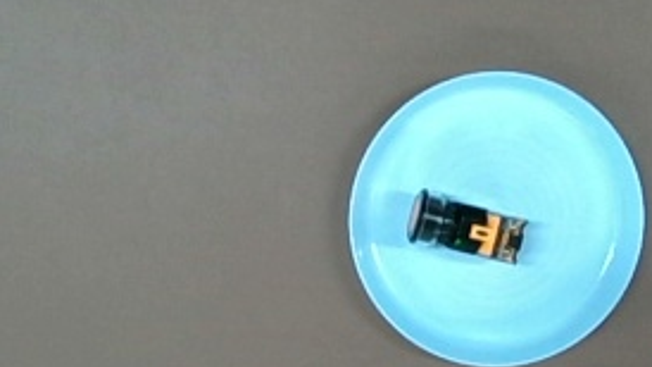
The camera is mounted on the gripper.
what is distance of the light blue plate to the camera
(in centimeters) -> about 58.8 cm
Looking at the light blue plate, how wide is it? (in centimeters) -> about 18.7 cm
